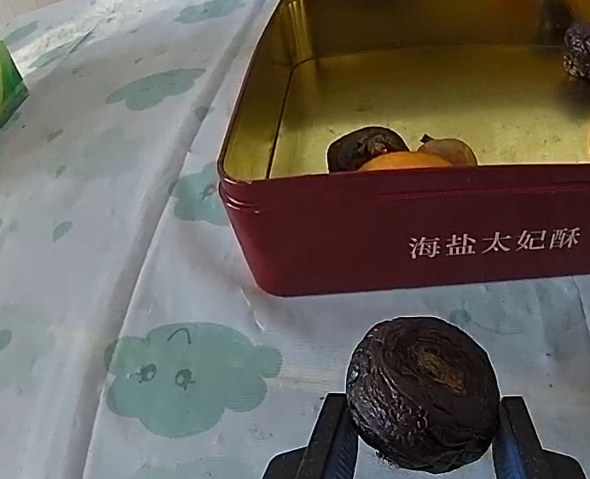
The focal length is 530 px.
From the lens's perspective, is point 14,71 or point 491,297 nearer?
point 491,297

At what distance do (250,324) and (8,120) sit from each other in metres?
0.30

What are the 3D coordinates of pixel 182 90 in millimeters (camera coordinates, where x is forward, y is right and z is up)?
(314, -73, 91)

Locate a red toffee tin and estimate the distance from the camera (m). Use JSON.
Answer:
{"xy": [531, 233], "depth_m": 0.154}

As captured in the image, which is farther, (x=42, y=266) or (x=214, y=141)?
(x=214, y=141)

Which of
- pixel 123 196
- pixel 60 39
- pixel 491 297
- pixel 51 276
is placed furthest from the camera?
pixel 60 39

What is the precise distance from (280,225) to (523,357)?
0.09m

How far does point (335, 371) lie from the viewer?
163mm

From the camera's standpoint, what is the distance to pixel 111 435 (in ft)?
0.54

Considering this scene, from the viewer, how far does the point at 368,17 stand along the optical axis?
0.28 meters

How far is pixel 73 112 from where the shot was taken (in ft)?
1.09

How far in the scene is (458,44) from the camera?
0.947 ft

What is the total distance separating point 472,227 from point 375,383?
0.07 m

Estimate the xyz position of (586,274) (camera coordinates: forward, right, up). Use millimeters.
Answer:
(165, 102, -12)

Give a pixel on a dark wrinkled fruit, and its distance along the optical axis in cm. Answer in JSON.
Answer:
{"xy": [425, 391], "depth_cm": 10.2}

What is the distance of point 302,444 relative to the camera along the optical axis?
0.15 meters

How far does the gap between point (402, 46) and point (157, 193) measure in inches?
6.47

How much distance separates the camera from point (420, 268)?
17.1cm

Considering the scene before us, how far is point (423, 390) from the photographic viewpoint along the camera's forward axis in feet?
0.34
